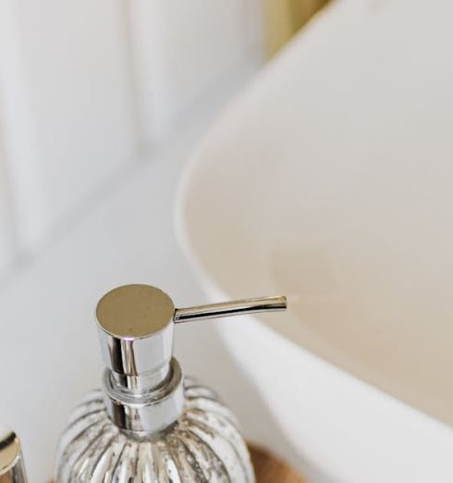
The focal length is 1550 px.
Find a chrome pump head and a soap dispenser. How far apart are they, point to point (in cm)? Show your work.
Chrome pump head: pixel (152, 352), depth ≈ 60.5 cm
Soap dispenser: pixel (153, 402), depth ≈ 62.6 cm
Offset across the image ≈ 2.1 cm
Depth offset = 62.6 − 60.5 = 2.1 cm
Distance = √(offset across the image² + depth offset²) = √(2.1² + 2.1²) = 3.0 cm
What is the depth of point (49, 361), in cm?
82.5
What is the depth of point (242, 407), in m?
0.782
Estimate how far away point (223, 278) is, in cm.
72.2
